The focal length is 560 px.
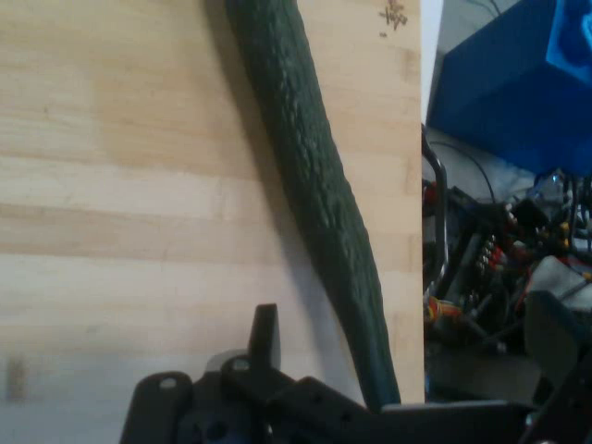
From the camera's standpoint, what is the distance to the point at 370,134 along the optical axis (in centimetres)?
35.6

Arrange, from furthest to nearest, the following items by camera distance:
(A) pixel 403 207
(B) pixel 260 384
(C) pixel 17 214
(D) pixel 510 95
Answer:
(D) pixel 510 95, (A) pixel 403 207, (C) pixel 17 214, (B) pixel 260 384

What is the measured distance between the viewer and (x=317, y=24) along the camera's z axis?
1.162 feet

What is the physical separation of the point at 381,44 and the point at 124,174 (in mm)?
185

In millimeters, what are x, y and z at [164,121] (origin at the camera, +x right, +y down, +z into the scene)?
(-74, -56, 314)

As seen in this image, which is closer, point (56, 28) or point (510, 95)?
point (56, 28)

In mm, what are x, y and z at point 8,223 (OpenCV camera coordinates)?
(-143, 1, 282)

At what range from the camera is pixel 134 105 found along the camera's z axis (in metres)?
0.310

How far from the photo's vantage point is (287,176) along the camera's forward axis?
31.1 cm

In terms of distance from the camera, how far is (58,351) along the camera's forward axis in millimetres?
283

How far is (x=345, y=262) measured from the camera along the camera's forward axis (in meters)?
0.301

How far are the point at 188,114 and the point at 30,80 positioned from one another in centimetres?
8.1

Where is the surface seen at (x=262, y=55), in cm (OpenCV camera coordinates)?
(-1.9, -9.0, 30.4)

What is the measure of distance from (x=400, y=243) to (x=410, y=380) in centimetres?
8.5

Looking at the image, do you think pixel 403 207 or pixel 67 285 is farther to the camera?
pixel 403 207

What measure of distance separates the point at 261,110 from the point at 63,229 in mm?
124

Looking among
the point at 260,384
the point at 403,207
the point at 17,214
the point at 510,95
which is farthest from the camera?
the point at 510,95

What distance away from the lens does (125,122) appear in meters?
0.307

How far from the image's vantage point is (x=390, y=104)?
1.193ft

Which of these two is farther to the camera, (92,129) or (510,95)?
(510,95)

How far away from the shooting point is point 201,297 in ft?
1.013

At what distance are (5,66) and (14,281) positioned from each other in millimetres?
111

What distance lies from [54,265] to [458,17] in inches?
43.84
